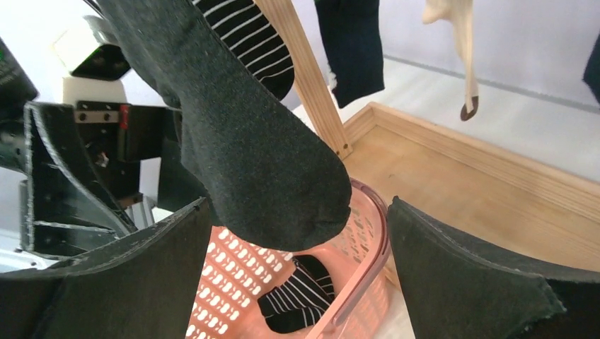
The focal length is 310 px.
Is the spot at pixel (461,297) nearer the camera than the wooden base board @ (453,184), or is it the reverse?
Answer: The spot at pixel (461,297).
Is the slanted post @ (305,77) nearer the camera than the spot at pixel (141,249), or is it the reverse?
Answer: The spot at pixel (141,249).
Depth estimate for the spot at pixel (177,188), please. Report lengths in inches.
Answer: Roughly 11.5 inches.
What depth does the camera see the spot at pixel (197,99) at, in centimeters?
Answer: Roughly 13.7 centimeters.
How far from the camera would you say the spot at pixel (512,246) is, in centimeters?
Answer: Roughly 37.4 centimeters.
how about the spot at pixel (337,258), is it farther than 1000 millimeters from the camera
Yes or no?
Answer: No.
